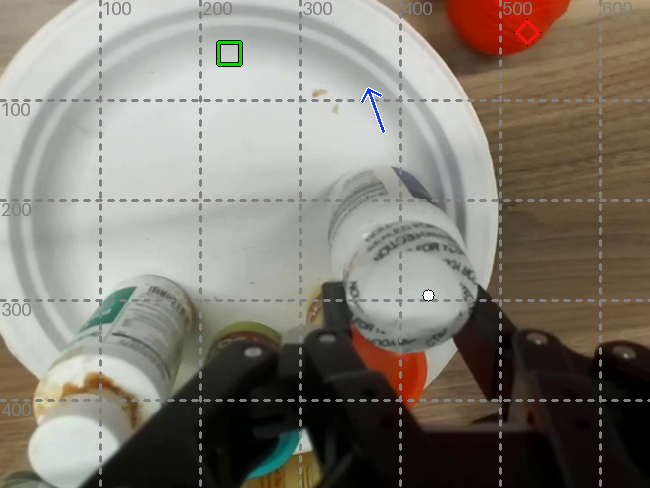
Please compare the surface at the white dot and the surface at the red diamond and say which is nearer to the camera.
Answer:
Out of the surface at the white dot and the surface at the red diamond, closest to the camera is the surface at the white dot.
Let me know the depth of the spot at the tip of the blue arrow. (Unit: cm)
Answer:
The spot at the tip of the blue arrow appears at a camera distance of 20.3 cm.
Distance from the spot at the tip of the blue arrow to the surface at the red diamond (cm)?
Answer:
The actual distance between the surface at the red diamond and the spot at the tip of the blue arrow is close to 6.0 cm.
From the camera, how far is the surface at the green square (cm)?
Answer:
The scene depth at the surface at the green square is 19.5 cm.
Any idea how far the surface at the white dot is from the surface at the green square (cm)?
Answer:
The straight-line distance between the surface at the white dot and the surface at the green square is 12.3 cm.
